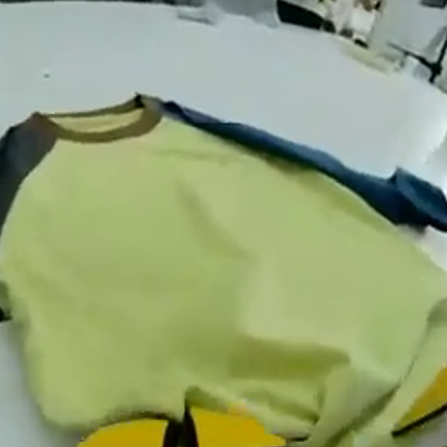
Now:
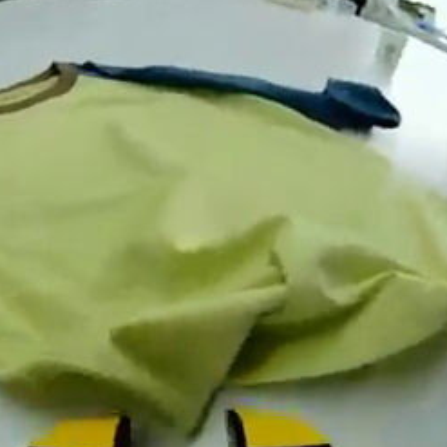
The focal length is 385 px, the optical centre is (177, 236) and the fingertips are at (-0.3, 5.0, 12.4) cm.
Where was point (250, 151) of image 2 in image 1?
[314, 238]
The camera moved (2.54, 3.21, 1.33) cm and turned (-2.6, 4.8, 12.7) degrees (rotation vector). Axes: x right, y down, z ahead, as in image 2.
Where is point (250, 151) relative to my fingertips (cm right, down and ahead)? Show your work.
Match in image 1: (314, 238)
Lens distortion: small
With the camera's turn undone = (314, 238) rotated by (2.6, -4.8, -12.7) degrees = (274, 195)
Disparity in y = 195 - 151 = 44 px
Pixels from centre = 195 - 236 = -41 px
Depth = (focal length * move down - pixels from centre * move ahead) / disparity = (385 * 3.21 - (-41) * 1.33) / 44 = (1235.85 - (-54.53)) / 44 = 1290.38 / 44 = 29.3 cm
Right of the camera ~ 5.8 cm
Down from the camera ~ -6.7 cm
From the fingertips = (right, down, depth) - fingertips = (5.8, -6.7, 29.3) - (-0.3, 5.0, 12.4) = (6.1, -11.7, 16.9) cm
Between the fingers? no
